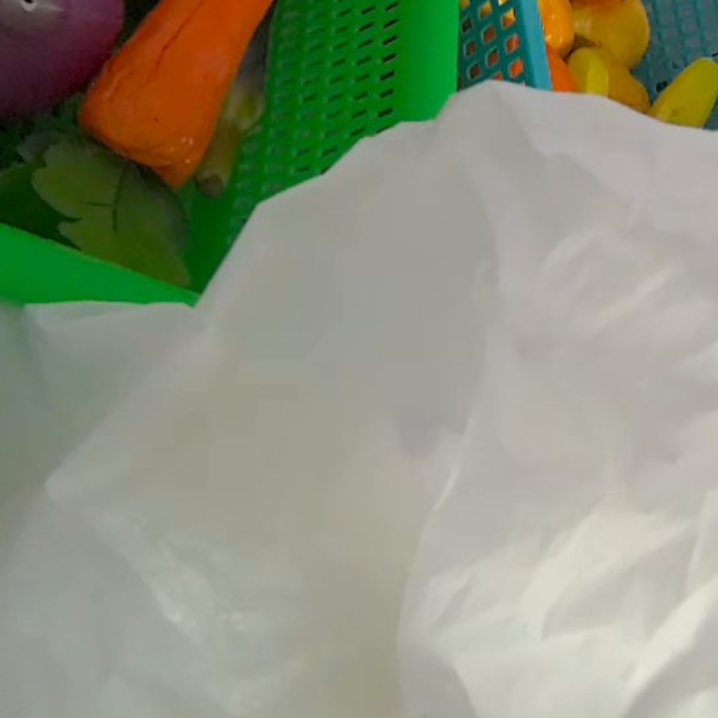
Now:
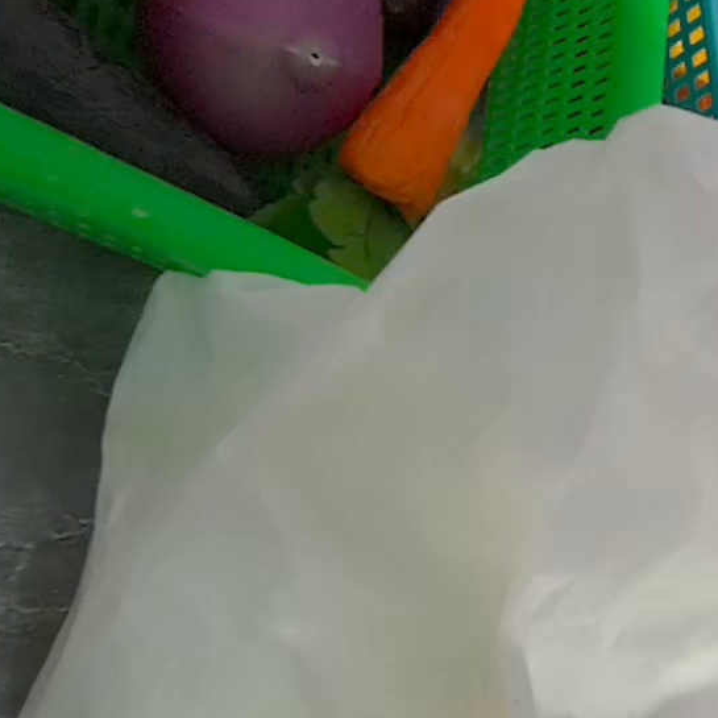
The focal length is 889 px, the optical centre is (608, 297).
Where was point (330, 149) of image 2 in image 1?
[70, 109]
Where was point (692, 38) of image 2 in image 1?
out of view
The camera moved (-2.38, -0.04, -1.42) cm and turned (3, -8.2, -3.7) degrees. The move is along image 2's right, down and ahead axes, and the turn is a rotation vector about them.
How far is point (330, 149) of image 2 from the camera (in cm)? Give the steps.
Same point in image 1: (70, 109)
Lens distortion: small, but non-square pixels can throw off triangulation
Depth by eye ≈ 32.5 cm
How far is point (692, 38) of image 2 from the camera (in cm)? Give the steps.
Same point in image 1: out of view, so can't triangulate
Depth by eye ≈ 40.5 cm
